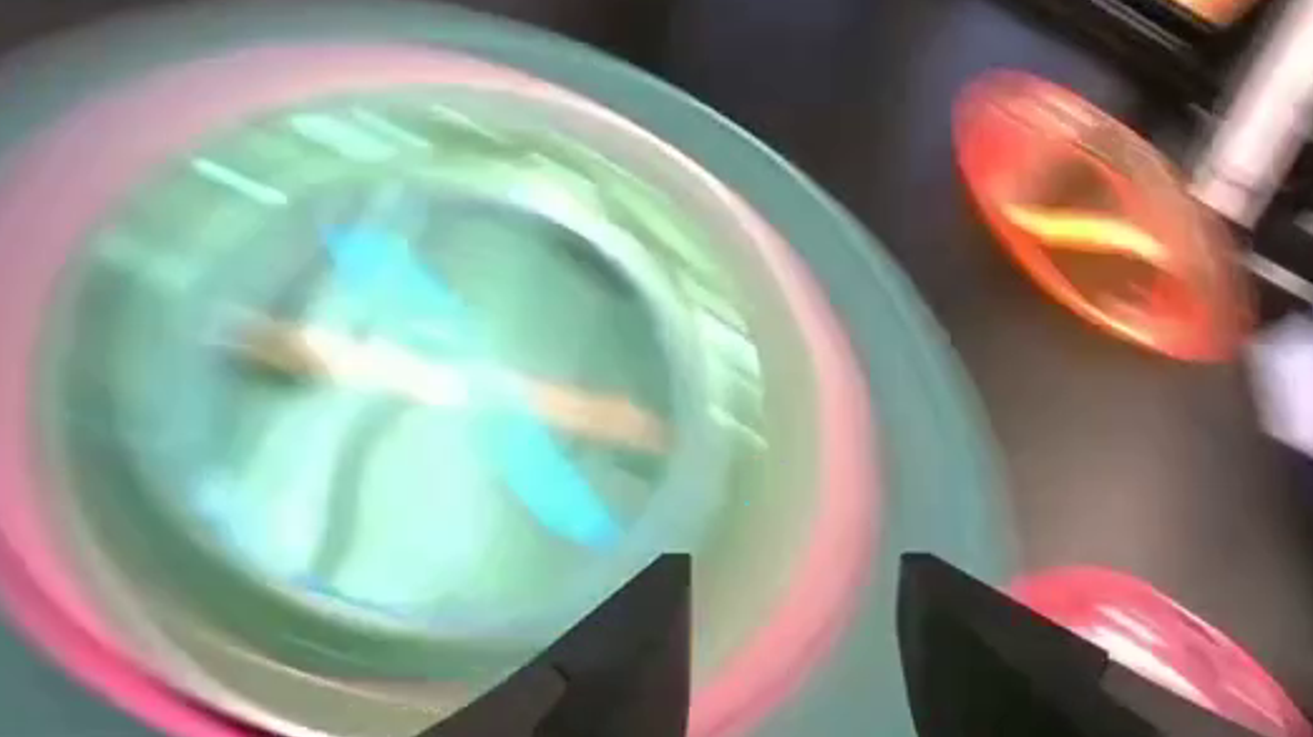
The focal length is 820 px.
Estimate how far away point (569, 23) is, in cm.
31.7
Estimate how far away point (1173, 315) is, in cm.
39.0
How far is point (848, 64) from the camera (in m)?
0.385
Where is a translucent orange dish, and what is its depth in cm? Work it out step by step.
Position in the image: (1108, 235)
Edges: (968, 88), (1231, 351)
Span in pixels = sqrt((1231 - 968)^2 + (351 - 88)^2) = 372 px
Physical span: about 18.7 cm
Distance from the camera = focal length * physical span / span in pixels = 820 * 18.7 / 372 = 41.2 cm
